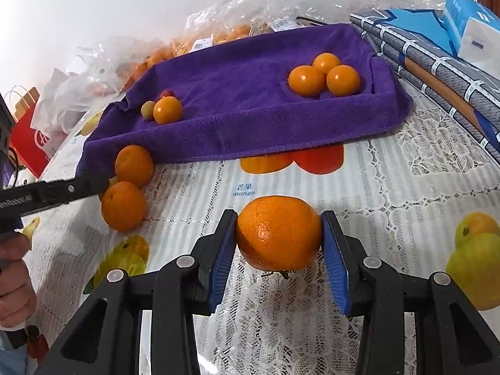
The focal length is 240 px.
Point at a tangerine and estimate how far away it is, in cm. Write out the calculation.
Location: (277, 230)
Endpoints: (235, 231), (321, 235)
Apparent size = sqrt((321 - 235)**2 + (235 - 231)**2) = 86 px
Actual size ~ 3.9 cm
Depth = focal length * actual size / apparent size = 240 * 3.9 / 86 = 10.9 cm
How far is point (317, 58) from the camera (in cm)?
23.6
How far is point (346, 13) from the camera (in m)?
0.347
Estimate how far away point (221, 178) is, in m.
0.189
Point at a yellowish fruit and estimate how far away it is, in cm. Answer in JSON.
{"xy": [476, 223], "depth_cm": 11.0}
